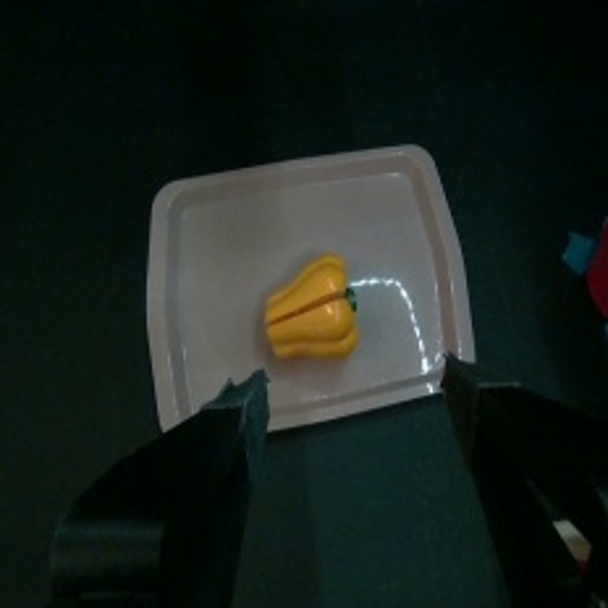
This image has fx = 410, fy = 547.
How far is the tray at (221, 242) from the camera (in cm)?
29.3
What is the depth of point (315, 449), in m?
0.28
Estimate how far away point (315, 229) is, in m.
0.32
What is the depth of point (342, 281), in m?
0.27
